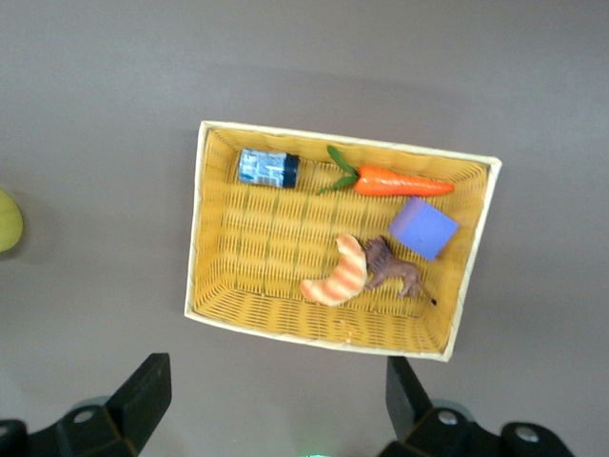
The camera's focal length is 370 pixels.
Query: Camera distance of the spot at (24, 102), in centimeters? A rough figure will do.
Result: 54 cm, roughly.
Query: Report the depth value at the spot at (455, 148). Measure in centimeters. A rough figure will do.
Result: The spot at (455, 148) sits about 53 cm away.
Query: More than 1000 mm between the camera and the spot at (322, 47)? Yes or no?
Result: no
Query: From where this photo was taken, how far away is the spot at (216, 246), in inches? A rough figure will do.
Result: 22 in.
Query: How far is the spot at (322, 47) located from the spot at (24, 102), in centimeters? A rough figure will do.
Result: About 44 cm, straight-line.
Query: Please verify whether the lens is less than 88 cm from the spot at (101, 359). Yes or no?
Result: yes
